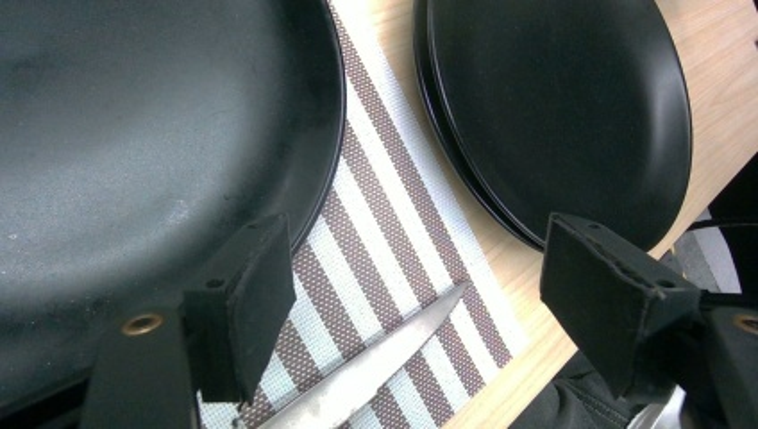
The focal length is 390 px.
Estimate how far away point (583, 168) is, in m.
0.234
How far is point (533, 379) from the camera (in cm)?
21.7
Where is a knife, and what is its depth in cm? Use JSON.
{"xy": [344, 392], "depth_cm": 16.6}
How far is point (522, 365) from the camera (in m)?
0.215
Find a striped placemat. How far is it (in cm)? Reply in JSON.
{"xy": [390, 249], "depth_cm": 18.8}
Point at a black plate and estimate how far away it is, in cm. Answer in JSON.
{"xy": [172, 99], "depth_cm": 14.7}
